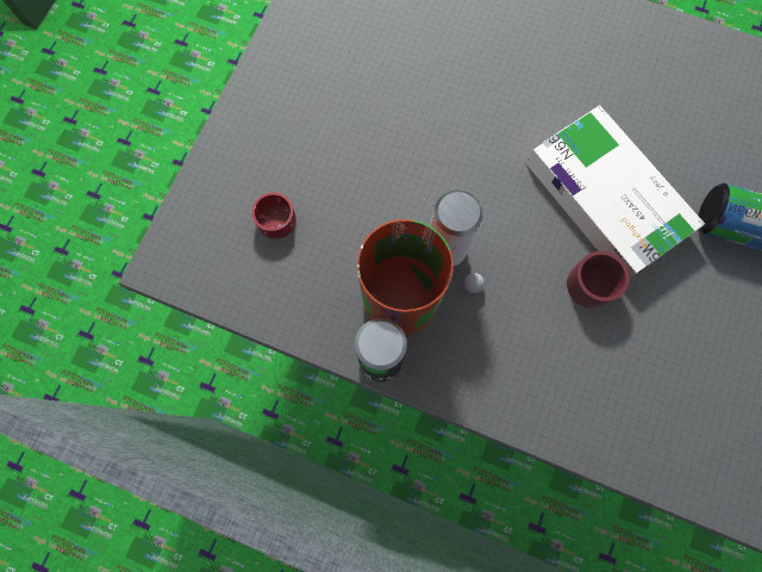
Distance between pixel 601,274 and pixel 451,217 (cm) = 24.6
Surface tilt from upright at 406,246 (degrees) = 1
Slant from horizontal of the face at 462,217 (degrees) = 0
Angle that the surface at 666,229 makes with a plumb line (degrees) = 90
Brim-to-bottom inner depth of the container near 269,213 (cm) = 2.7
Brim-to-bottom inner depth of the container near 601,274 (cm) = 4.3
